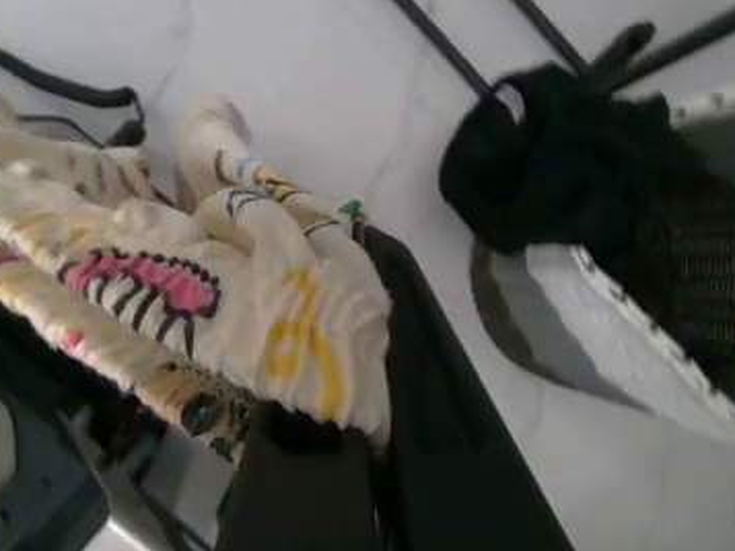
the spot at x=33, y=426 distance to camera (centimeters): 38.9
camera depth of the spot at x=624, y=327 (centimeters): 56.6
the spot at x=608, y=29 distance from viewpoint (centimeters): 105.5
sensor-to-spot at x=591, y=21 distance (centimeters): 104.8
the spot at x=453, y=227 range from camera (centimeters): 98.4
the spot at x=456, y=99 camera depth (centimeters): 98.9
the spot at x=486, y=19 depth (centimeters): 100.4
